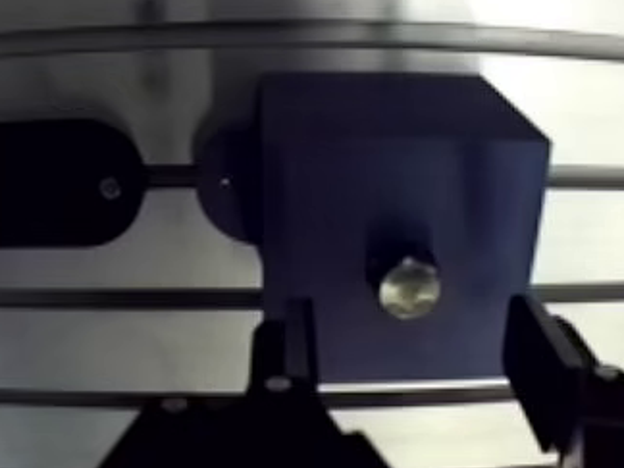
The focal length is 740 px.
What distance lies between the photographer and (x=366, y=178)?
0.608 feet

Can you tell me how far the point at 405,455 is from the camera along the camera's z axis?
0.320 meters

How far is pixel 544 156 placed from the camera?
18.5cm

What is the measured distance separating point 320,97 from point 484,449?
7.50 inches

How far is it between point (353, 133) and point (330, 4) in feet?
0.220

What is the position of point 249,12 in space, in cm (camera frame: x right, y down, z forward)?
(-2.0, -7.2, 23.1)

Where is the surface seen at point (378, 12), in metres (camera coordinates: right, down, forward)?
(0.022, -0.072, 0.234)

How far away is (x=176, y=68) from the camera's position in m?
0.238

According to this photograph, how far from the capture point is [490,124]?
0.195m

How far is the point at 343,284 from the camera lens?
0.197 metres

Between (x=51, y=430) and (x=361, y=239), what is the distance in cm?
18.9

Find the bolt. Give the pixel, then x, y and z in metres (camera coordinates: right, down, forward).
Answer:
(409, 289), at (0.025, 0.014, 0.188)

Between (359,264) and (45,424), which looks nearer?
(359,264)

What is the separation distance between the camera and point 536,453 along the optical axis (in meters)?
0.326

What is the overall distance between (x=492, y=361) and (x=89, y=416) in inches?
7.03

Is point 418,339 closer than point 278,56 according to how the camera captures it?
Yes

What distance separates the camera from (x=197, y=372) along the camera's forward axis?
293 millimetres

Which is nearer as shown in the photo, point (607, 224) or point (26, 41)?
point (26, 41)
